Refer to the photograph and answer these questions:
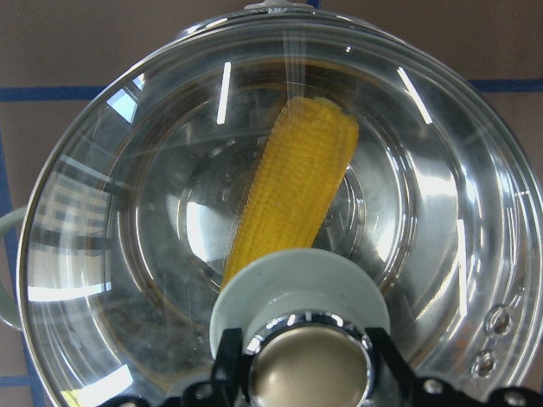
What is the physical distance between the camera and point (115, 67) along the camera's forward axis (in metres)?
0.292

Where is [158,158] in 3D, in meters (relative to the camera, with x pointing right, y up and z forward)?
(-0.063, 0.025, 0.223)

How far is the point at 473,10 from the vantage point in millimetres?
305

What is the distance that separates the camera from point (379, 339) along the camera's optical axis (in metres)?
0.143

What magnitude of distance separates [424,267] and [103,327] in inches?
7.65

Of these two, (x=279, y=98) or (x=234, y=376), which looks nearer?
(x=234, y=376)

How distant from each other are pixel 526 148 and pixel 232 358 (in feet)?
1.056

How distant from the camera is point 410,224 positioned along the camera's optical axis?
0.274m

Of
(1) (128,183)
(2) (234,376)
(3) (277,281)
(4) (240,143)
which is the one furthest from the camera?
(4) (240,143)

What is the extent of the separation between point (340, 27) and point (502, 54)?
0.211 meters

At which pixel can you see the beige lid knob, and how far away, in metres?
(310, 369), 0.127 metres

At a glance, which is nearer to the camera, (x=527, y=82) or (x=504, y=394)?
(x=504, y=394)

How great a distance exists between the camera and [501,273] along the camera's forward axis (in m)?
0.199

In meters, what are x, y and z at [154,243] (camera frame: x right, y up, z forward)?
(-0.075, -0.025, 0.256)

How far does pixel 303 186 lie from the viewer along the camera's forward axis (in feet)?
0.753

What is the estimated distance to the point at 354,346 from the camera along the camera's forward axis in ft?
0.419

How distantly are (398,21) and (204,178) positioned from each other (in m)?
0.190

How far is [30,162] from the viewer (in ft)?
0.992
